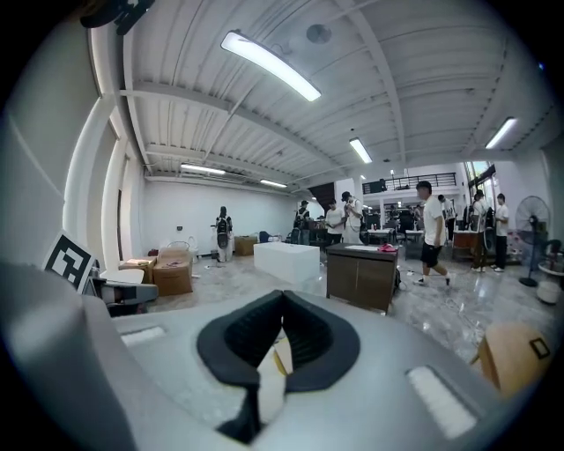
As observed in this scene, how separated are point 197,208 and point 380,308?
482.6cm

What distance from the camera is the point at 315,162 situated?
3562mm

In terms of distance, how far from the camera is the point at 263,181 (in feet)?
13.508

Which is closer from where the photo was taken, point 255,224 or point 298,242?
point 298,242

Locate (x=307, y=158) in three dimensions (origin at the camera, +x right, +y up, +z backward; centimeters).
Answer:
(67.8, 183.7, -331.1)

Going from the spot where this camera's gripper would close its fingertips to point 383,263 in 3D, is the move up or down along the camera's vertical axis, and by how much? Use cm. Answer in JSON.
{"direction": "down", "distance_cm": 31.2}

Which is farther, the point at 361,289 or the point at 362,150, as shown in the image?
the point at 362,150

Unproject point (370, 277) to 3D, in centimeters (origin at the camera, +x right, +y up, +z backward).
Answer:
(89.9, -52.4, -116.4)

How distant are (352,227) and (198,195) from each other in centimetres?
445.5

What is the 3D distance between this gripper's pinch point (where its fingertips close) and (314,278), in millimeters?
2445

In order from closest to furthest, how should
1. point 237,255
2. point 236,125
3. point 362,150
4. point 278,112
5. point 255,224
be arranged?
point 278,112 → point 236,125 → point 362,150 → point 237,255 → point 255,224

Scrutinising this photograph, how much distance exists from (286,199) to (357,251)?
16.487 feet

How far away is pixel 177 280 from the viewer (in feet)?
5.254

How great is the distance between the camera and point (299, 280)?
2175 mm

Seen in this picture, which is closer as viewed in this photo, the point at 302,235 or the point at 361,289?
the point at 361,289

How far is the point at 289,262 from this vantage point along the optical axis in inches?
86.67

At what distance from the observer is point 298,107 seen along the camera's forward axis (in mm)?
1616

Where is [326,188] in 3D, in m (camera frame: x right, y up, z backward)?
(1.721, 1.502, -4.975)

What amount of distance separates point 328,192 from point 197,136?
14.950ft

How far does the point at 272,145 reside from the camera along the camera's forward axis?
8.870ft

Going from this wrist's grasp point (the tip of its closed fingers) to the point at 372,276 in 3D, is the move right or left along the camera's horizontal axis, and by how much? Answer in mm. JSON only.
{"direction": "right", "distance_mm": 918}

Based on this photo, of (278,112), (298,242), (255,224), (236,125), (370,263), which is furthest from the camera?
(255,224)

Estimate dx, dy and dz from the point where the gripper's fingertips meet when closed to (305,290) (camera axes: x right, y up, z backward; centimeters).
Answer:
(35.2, -93.6, -179.7)

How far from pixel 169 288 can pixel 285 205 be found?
16.899 ft

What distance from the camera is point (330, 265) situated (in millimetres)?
1514

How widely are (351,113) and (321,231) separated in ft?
11.755

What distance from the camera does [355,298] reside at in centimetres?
126.7
